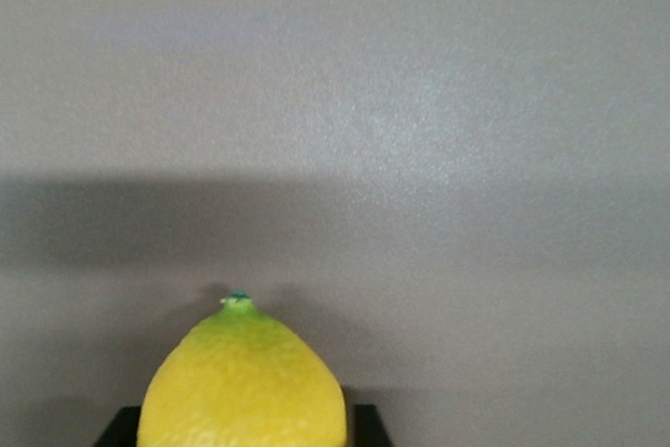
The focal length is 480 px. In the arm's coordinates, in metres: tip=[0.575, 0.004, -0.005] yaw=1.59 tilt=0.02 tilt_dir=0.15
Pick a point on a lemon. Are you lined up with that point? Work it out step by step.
Lemon: pixel (241, 408)
Going straight down, the gripper lands at: (249, 421)
Offset right in the image ≈ 0.002 m
Offset up in the image ≈ 0.029 m
Image right, in the arm's axes = (cos(yaw), sin(yaw)) = (cos(1.59), sin(1.59)) = (-0.019, 1.000)
Image up, in the arm's axes = (-sin(yaw), cos(yaw)) = (-1.000, -0.019)
Move = offset right × image right + offset up × image up = 0.002 × (-0.019, 1.000) + 0.029 × (-1.000, -0.019) = (-0.029, 0.001) m
Goal = tip + move = (0.575, 0.004) + (-0.029, 0.001) = (0.546, 0.005) m
Distance to move = √((-0.029)² + 0.001²) = 0.029 m
Lined up (within 0.02 m)? 0.029 ≥ 0.02, so no
